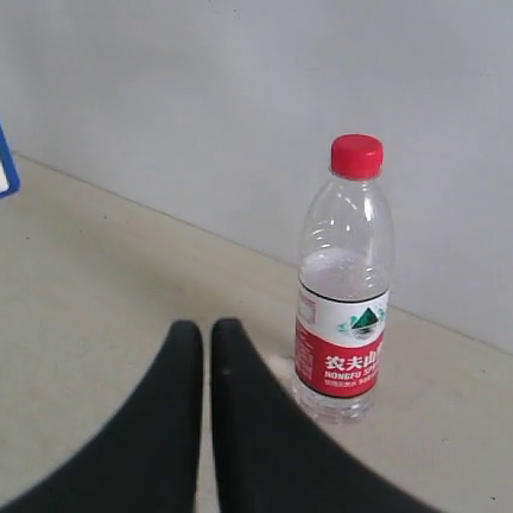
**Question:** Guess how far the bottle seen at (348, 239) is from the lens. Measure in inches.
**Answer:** 15.7

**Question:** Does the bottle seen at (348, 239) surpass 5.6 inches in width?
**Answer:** no

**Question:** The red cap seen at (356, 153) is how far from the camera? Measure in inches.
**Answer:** 14.7

